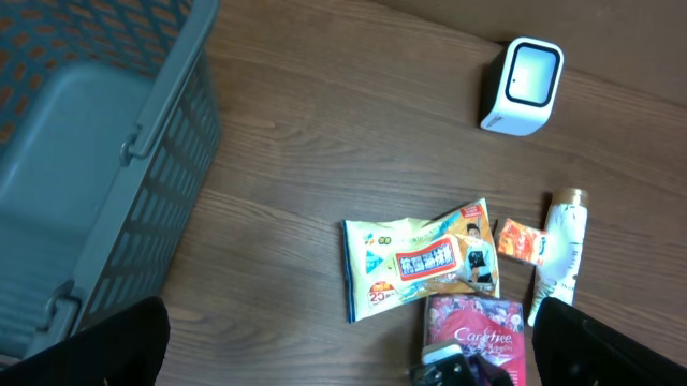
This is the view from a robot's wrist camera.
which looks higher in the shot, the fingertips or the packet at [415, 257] the packet at [415, 257]
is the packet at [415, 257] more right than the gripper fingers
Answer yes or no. yes
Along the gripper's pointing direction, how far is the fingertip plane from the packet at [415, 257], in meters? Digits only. 0.316
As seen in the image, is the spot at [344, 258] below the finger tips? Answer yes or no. no
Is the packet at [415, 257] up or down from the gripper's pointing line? down
